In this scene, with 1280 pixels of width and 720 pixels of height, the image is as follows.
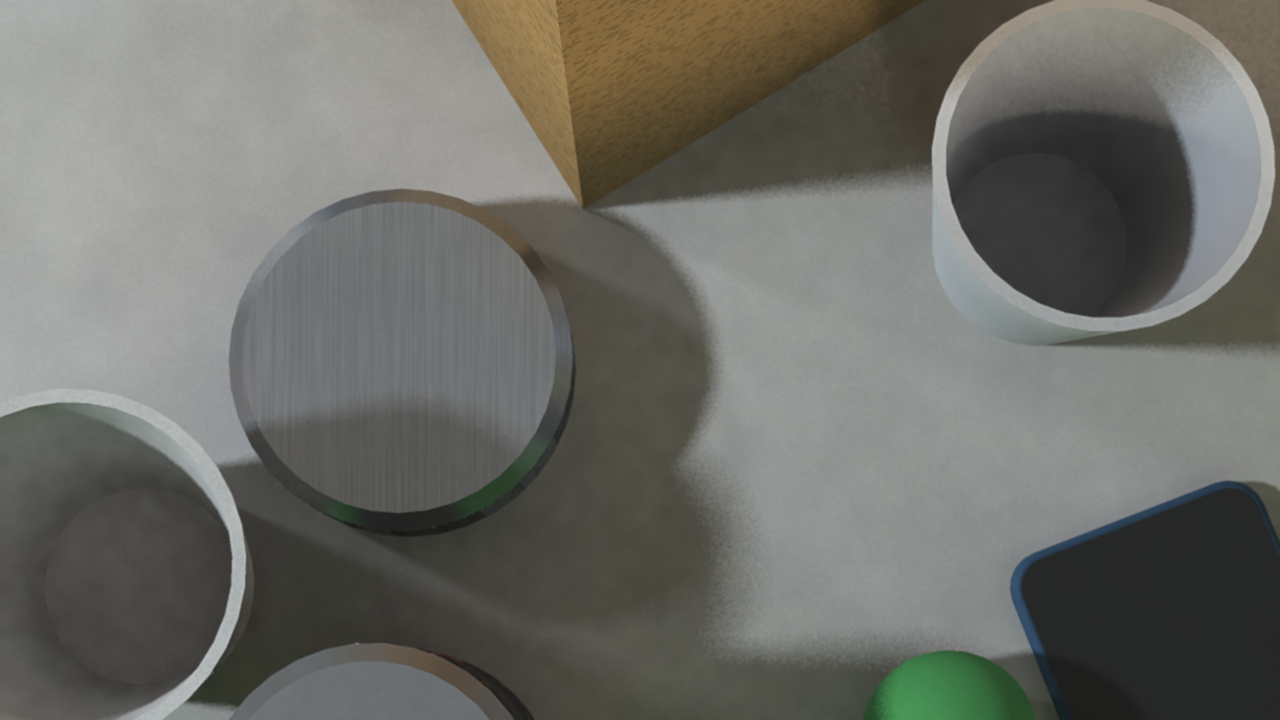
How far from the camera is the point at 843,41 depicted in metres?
0.713

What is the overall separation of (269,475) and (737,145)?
14.8 cm

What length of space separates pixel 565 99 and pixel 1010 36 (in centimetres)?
10.1

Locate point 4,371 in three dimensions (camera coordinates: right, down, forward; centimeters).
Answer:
(-16.4, 0.3, 71.5)

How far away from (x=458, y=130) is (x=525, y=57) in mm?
100

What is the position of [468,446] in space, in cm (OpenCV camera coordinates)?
(-4.2, 2.1, 67.7)

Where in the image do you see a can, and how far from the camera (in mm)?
[403,362], 680 mm

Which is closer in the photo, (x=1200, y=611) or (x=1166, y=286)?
(x=1166, y=286)

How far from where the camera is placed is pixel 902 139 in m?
0.722

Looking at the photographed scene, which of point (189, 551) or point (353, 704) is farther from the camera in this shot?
point (189, 551)

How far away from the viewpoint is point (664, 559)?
27.90 inches

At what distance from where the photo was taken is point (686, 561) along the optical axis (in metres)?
0.709

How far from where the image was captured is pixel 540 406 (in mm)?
678

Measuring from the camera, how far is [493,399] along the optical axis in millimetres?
679

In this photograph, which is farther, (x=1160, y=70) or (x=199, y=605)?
(x=199, y=605)

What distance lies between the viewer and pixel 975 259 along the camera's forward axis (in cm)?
60.6

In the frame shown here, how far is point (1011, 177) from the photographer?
2.351 feet

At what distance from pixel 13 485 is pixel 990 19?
0.908 feet
